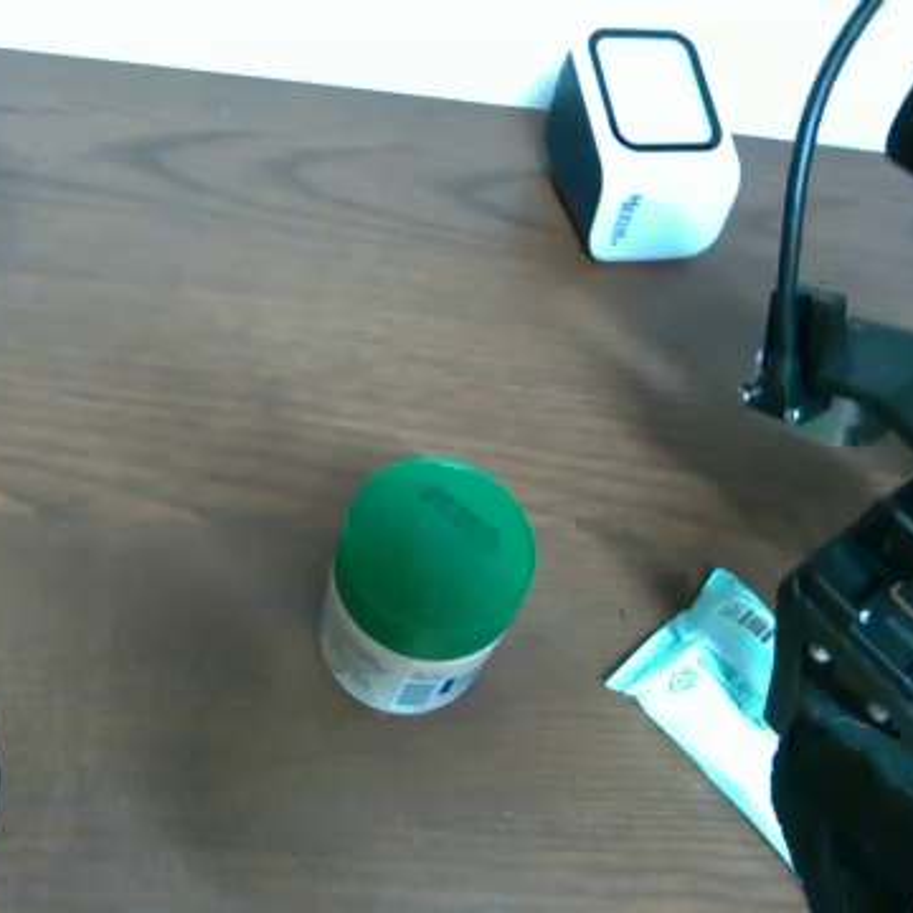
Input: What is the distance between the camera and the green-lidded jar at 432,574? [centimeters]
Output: roughly 26.6cm
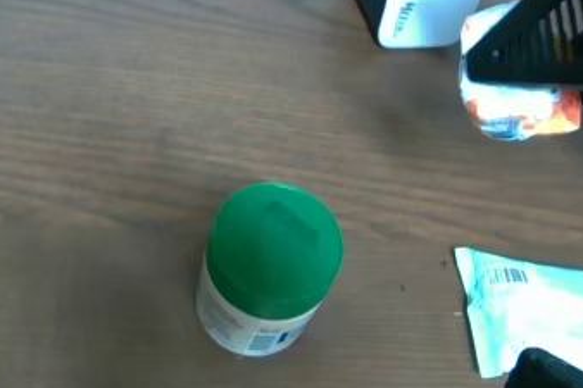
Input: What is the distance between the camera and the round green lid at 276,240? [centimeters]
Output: roughly 27.0cm
